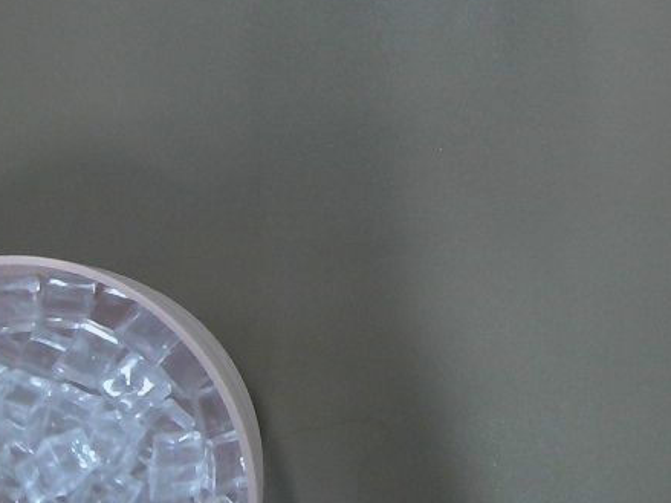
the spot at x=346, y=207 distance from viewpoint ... 374 mm
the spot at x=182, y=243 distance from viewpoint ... 390 mm
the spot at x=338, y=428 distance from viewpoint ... 383 mm
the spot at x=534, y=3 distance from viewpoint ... 351 mm
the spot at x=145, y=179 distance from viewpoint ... 391 mm
